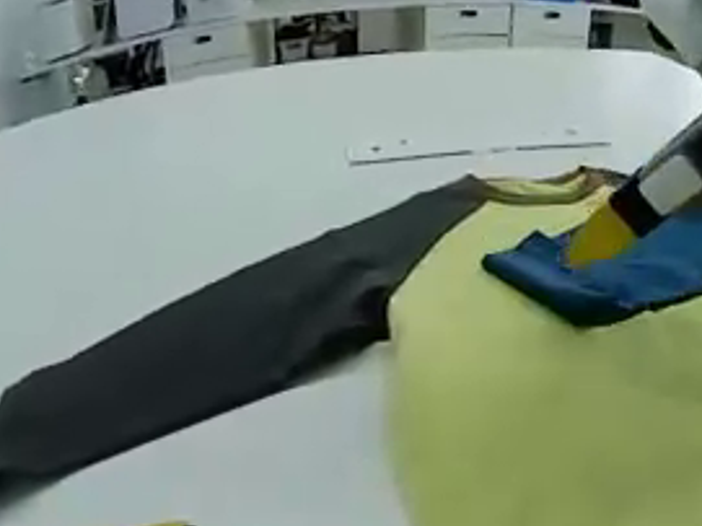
**Is the white table at (47, 239) more distant from the camera than 9 inches? Reply YES or NO.**
YES

**From this vantage point, how far off is the blue sleeve at (656, 268)?**
13.2 inches

**Is the spot at pixel (369, 304) nearer than 20 inches to the camera or not? Reply YES or NO.**
YES

**The spot at pixel (68, 99) farther than the spot at pixel (612, 423) by?**
87.7 inches

